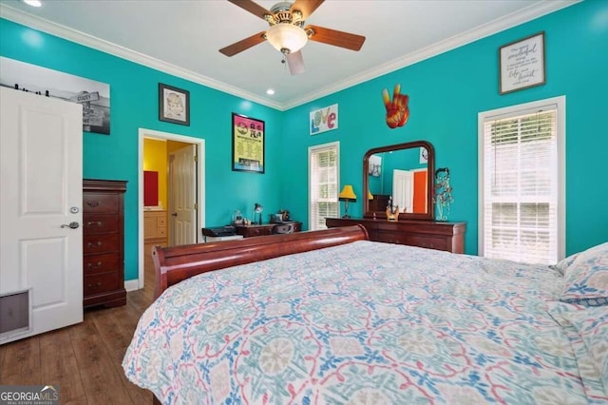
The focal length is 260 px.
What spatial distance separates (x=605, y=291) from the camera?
91 centimetres

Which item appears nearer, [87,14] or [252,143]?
[87,14]

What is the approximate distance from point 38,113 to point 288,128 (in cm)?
364

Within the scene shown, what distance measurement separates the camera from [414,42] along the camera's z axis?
3225 millimetres

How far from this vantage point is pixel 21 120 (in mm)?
2258

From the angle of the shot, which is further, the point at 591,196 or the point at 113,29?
the point at 113,29

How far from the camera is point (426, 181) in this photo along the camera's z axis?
341 cm

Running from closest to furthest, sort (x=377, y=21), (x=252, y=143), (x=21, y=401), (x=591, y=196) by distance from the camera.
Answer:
1. (x=21, y=401)
2. (x=591, y=196)
3. (x=377, y=21)
4. (x=252, y=143)

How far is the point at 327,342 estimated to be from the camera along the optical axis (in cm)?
72

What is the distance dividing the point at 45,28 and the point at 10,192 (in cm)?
194

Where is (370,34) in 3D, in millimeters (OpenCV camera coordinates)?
(766, -1946, 3062)

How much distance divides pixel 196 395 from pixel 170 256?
26.5 inches

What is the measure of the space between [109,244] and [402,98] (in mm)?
4100

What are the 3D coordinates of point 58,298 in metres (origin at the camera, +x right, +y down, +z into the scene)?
(-2.27, 0.88, 2.44)

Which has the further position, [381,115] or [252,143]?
[252,143]

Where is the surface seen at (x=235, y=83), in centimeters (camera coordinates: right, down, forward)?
(-113, -196, 434)

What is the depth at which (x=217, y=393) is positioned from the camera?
75 cm

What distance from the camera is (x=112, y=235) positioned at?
3.01 meters

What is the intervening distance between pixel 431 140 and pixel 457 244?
1347 mm

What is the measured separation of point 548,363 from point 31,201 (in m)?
3.45

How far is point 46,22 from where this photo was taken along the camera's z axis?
9.30ft

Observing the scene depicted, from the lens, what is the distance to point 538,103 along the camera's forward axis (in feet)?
8.65

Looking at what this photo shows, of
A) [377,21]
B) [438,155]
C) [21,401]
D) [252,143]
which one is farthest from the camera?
[252,143]
